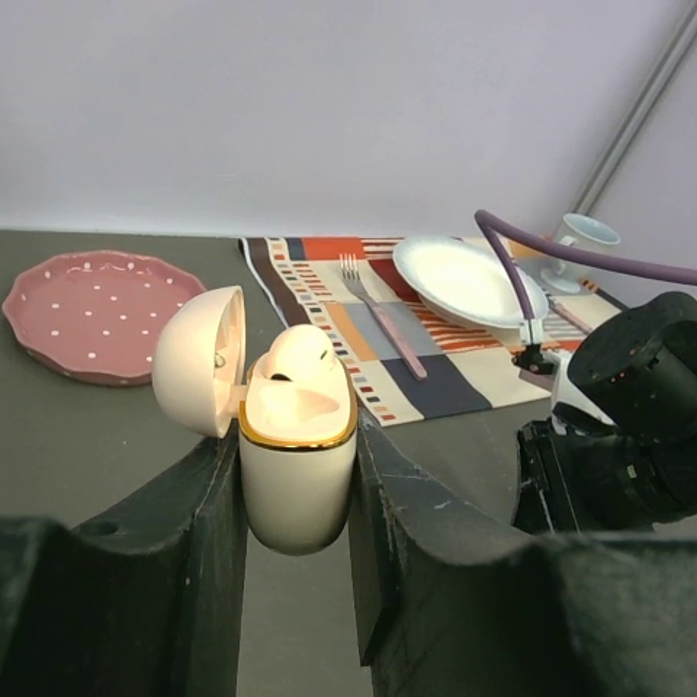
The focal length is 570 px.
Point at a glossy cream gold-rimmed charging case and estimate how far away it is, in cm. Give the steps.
Position in the image: (295, 424)
Edges: (190, 302), (346, 513)
Size in pixels = sqrt((346 - 190)^2 + (513 - 302)^2) = 262 px
Actual size: about 5.2 cm
Distance from the camera = focal length * actual size / size in pixels = 570 * 5.2 / 262 = 11.3 cm
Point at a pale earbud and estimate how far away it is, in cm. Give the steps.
Position in the image: (302, 355)
Edges: (265, 365), (331, 343)
Size in pixels = sqrt((331 - 265)^2 + (365 - 343)^2) = 70 px
Actual size: about 1.6 cm
Distance from the camera = focal length * actual size / size in pixels = 570 * 1.6 / 70 = 13.0 cm
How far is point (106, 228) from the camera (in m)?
0.706
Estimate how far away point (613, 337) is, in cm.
30.2
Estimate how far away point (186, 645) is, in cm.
6.5
